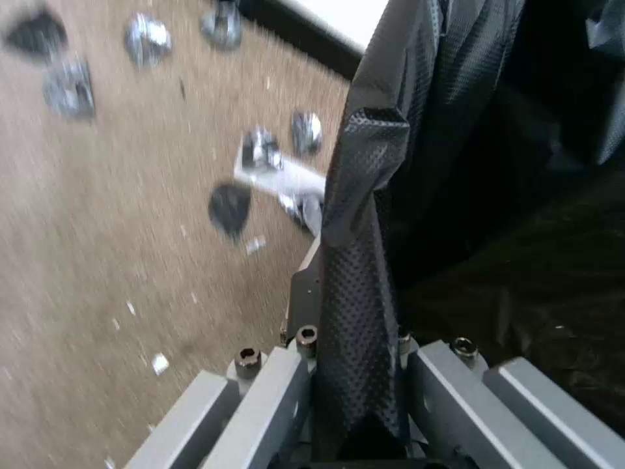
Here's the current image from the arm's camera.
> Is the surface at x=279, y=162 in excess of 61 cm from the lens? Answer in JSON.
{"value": false}
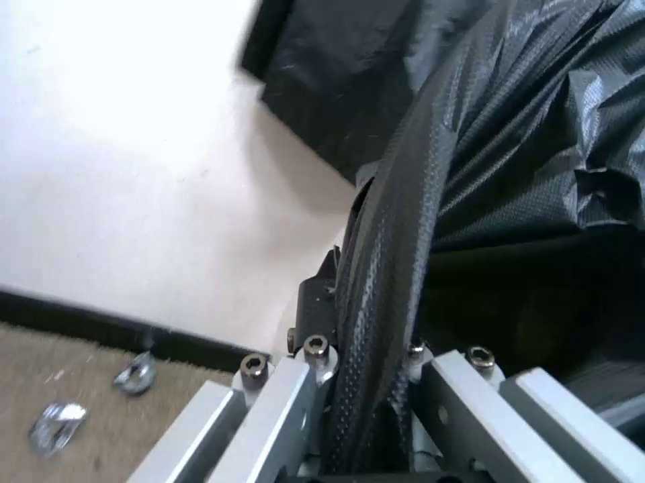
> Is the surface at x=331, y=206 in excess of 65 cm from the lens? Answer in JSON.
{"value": false}
